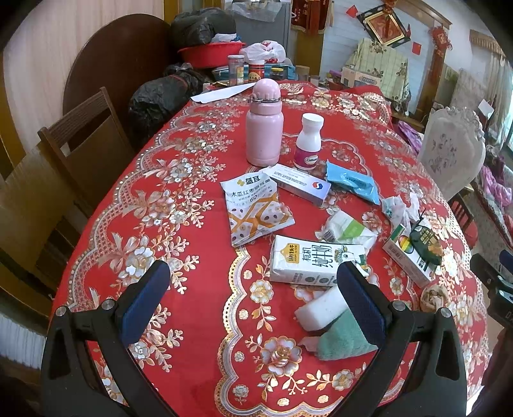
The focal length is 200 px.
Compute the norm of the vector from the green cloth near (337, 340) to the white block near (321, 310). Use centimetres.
3.9 centimetres
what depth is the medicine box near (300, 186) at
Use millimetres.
339 millimetres
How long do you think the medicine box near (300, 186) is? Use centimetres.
12.4 centimetres
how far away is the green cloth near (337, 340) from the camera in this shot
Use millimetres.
152 millimetres
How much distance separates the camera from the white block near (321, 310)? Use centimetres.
17.9 centimetres
